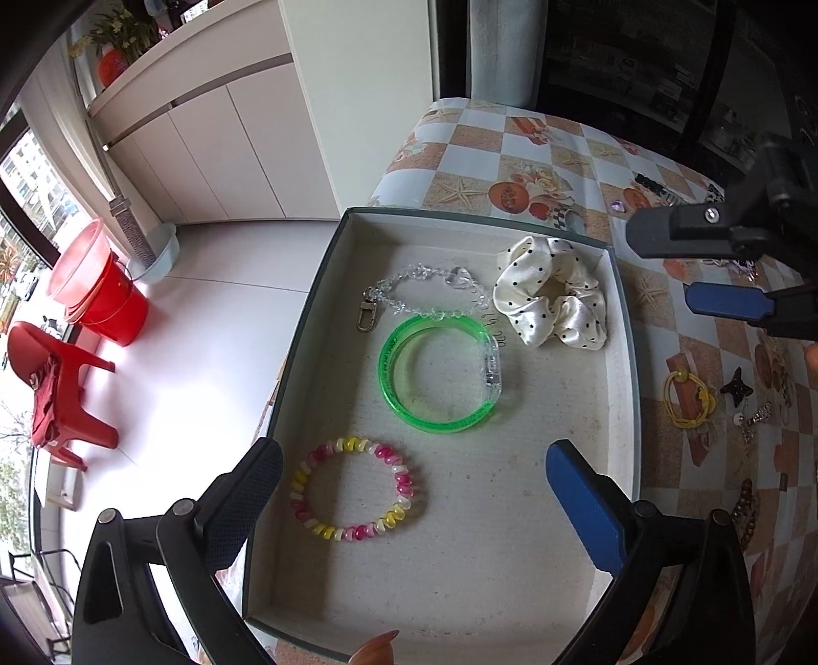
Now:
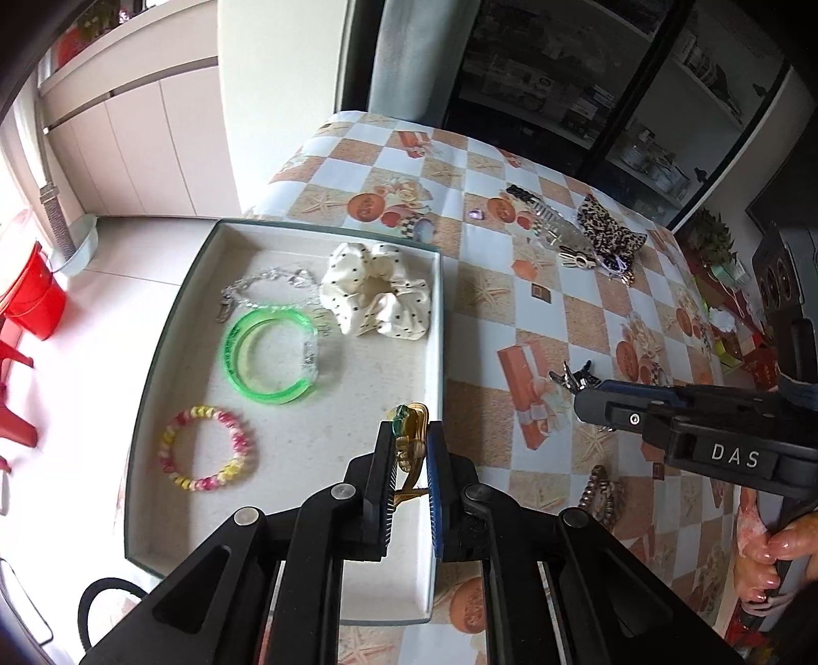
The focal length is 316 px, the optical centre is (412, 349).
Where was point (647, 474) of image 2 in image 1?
[776, 486]
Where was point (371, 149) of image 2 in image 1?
[492, 135]
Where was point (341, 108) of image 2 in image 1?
[440, 95]
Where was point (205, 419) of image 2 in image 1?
[353, 454]
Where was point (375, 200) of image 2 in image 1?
[516, 189]
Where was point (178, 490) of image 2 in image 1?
[316, 538]
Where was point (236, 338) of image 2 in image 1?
[391, 352]
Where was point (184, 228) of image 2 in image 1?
[274, 231]
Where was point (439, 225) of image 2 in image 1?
[588, 218]
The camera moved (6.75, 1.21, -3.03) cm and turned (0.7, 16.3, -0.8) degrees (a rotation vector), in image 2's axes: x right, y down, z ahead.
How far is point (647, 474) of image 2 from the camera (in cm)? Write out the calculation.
Same point in image 1: (776, 486)
Lens distortion: too large to triangulate
Depth ≈ 25.2 cm
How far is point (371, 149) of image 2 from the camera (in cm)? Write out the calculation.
Same point in image 1: (492, 135)
Lens distortion: too large to triangulate
Depth ≈ 38.5 cm
